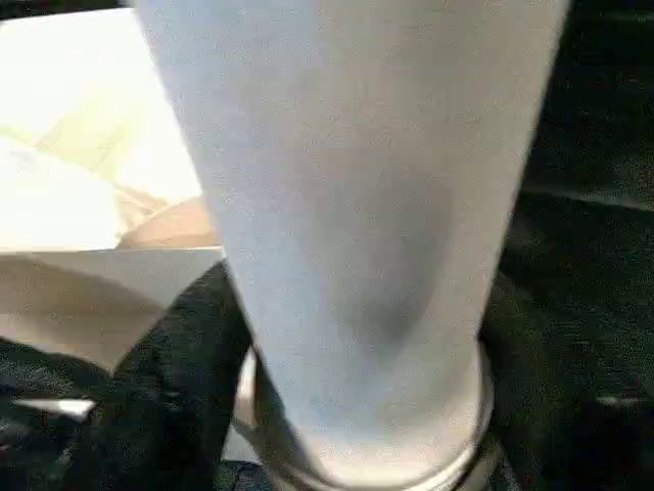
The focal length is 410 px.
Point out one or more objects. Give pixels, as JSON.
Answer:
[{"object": "leg", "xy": [358, 206]}]

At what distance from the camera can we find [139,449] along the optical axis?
0.060 metres

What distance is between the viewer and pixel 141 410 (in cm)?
6.2

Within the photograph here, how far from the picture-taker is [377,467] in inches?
3.17

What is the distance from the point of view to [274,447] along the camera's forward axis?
3.41 inches

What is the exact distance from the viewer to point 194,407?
0.223ft
